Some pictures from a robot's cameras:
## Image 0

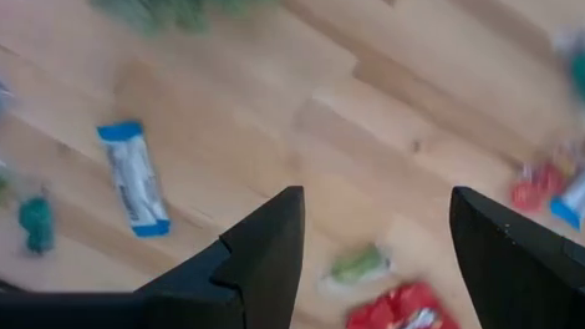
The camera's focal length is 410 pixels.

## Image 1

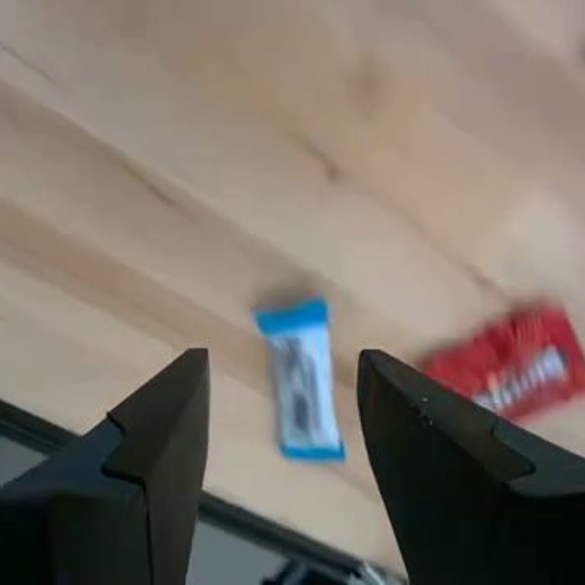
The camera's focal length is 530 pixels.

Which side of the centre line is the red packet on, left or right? right
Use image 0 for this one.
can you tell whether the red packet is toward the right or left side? right
